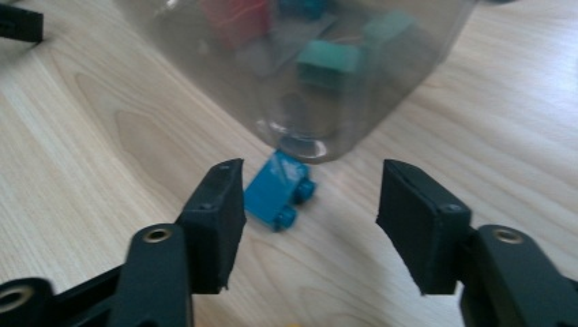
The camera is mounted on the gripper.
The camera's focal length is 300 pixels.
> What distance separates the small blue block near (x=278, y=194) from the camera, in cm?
13cm
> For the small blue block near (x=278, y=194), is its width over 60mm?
No
